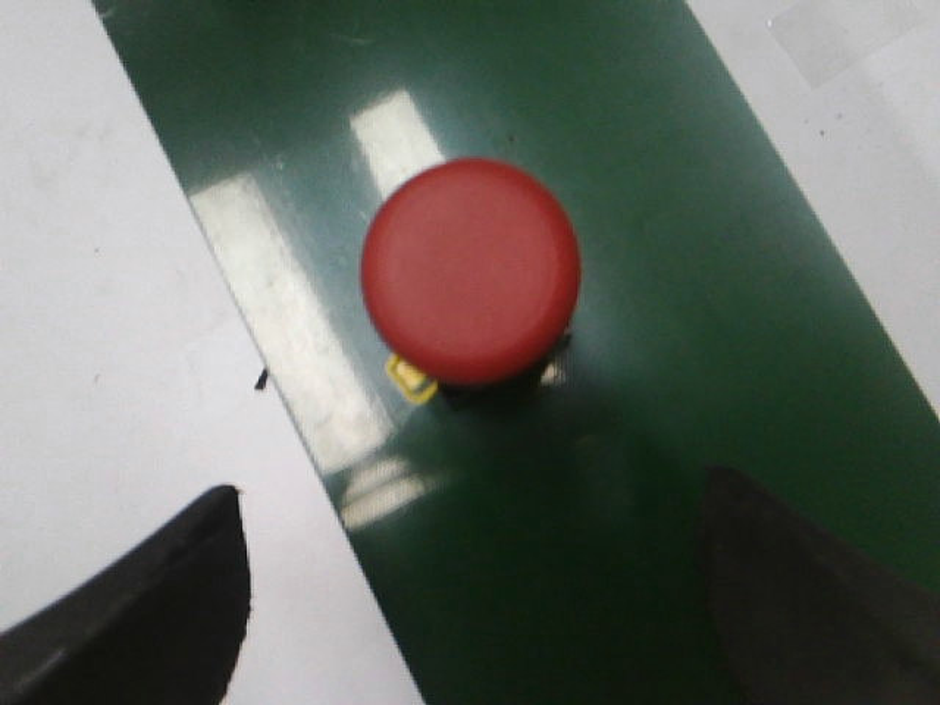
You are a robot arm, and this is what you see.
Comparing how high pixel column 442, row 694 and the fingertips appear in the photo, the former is lower.
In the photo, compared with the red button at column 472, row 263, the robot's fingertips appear lower.
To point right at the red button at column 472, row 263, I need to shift 0.1 cm left and 5.0 cm up.
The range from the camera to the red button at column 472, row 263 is 8.2 cm.
